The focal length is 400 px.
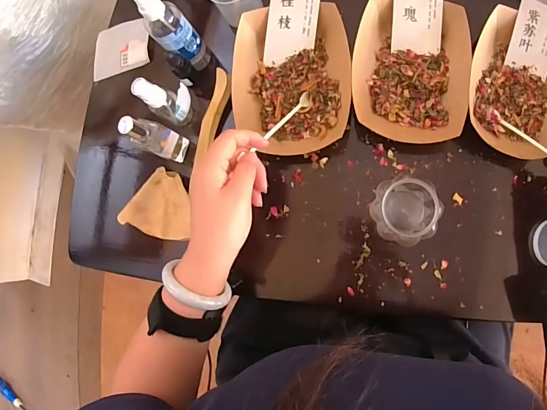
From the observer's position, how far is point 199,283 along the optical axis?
321 mm

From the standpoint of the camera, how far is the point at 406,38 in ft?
1.29

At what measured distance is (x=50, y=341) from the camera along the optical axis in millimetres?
1210

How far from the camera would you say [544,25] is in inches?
13.33

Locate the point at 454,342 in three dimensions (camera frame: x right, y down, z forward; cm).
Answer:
(19.5, 15.1, 38.1)

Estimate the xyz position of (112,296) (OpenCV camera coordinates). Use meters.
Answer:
(-0.521, 0.283, 1.169)

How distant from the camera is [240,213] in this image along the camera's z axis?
32.3 cm

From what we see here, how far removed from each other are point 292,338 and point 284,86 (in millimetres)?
272

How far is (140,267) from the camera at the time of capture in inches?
18.27

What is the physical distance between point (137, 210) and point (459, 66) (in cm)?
38.9

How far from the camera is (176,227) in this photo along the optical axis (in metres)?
0.43

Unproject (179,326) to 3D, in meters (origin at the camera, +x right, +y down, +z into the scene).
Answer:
(-0.084, 0.105, 0.329)

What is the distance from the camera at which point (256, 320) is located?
44.4 centimetres

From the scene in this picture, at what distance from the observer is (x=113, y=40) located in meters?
0.47
